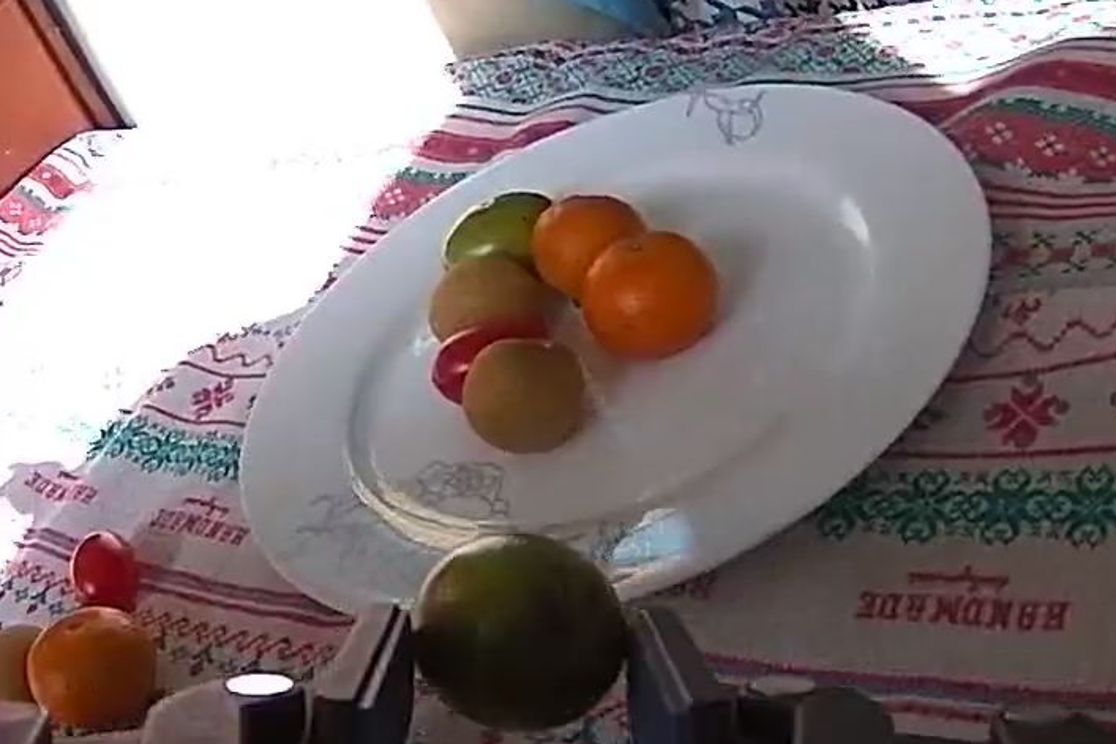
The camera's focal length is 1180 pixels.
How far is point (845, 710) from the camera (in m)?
0.09
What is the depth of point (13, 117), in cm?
58.0
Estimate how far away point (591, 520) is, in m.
0.25
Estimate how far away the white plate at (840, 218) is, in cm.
29.1
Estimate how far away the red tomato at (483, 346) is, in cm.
29.5
